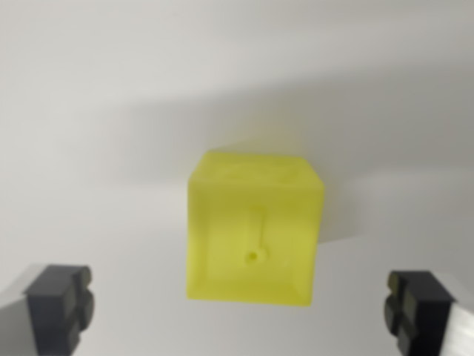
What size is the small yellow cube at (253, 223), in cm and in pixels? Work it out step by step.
Physical size ≈ 7.1 cm
Edges: (249, 302), (258, 155)
Size in the image = √((258 - 249)² + (302 - 155)²) = 147 px
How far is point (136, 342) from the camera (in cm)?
23.2
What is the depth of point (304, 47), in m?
0.180
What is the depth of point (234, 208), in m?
0.152
